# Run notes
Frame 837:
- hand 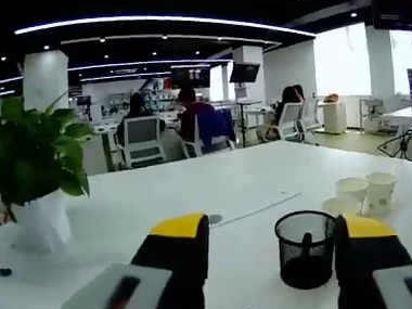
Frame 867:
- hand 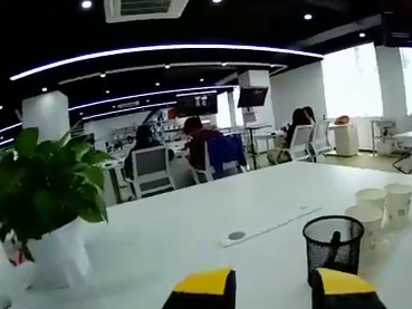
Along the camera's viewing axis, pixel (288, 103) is 5.58 meters out.
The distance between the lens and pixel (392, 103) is 3.54 meters.
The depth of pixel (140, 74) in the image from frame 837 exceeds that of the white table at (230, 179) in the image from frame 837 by 5.02 meters.
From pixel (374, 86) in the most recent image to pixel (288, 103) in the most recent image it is 2.21 meters.
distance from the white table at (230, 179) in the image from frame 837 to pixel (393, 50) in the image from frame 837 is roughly 4.72 meters
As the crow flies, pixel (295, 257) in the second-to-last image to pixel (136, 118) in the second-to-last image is 2.46 meters.
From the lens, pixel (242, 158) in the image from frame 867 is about 2.56 meters away.
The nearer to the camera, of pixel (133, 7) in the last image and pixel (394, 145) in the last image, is pixel (133, 7) in the last image.
